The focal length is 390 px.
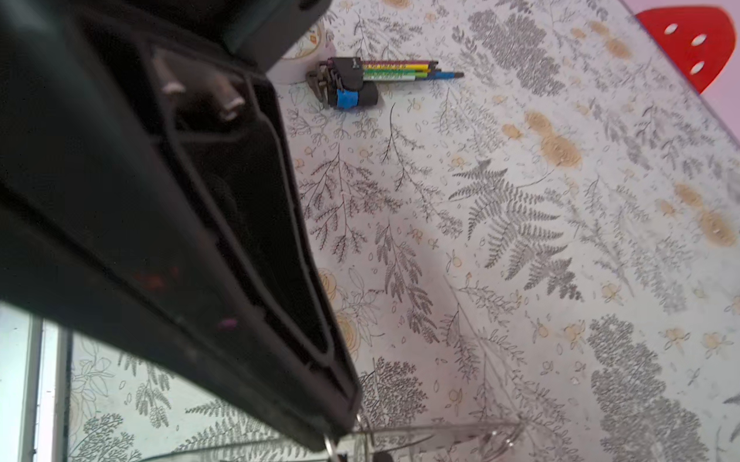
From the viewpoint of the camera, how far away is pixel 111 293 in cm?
5.9

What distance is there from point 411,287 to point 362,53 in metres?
0.276

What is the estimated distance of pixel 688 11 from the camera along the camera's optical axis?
558 millimetres

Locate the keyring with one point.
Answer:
(228,448)

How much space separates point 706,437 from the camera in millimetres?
308

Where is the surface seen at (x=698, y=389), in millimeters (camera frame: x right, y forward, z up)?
(270, 327, -124)

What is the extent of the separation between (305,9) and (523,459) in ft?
0.988

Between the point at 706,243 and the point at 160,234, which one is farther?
the point at 706,243

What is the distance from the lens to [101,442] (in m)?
0.243

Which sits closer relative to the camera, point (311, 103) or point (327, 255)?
point (327, 255)

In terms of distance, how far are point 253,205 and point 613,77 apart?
564 mm

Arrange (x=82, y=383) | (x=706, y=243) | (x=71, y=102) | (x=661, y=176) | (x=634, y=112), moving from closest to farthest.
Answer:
(x=71, y=102)
(x=82, y=383)
(x=706, y=243)
(x=661, y=176)
(x=634, y=112)

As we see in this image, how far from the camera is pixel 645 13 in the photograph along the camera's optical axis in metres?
0.607

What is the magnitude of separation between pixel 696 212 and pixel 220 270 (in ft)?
1.687

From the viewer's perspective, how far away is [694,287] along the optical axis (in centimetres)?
37.7

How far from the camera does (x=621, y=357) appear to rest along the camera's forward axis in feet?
1.082

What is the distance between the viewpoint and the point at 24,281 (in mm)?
57

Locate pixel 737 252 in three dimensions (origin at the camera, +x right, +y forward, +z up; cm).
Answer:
(36.9, 40.6, -2.2)
